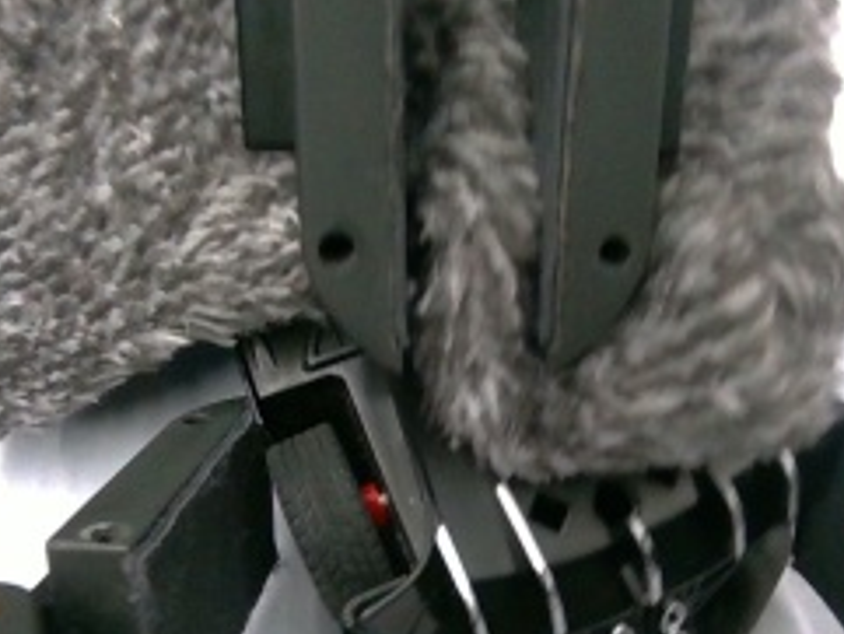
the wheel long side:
1.7 centimeters.
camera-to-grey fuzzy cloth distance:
8.3 centimeters.
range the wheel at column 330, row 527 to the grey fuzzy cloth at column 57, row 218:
4.6 centimeters.
